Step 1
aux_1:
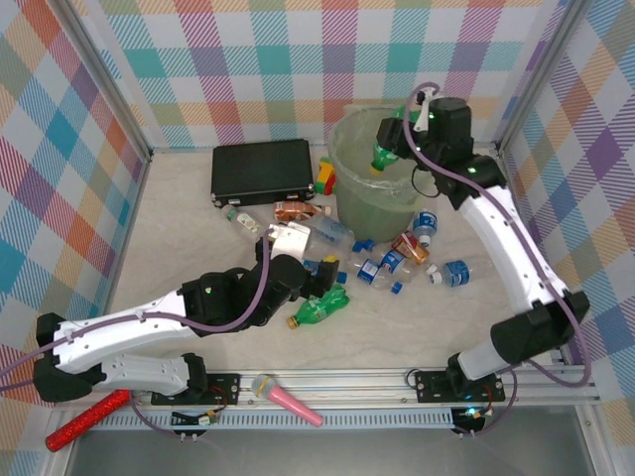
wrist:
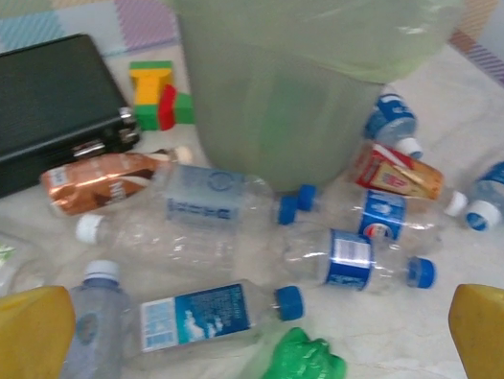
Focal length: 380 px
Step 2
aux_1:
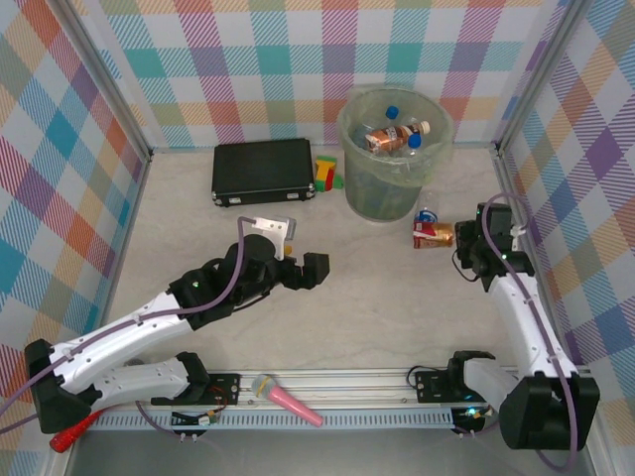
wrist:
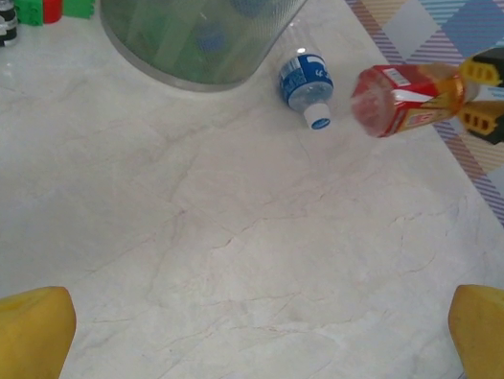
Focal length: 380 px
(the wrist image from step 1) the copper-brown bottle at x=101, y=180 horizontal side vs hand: left
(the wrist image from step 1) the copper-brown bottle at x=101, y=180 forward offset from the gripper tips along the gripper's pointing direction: 28.8cm
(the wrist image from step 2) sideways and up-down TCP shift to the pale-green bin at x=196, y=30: left by 6.0cm and up by 3.0cm
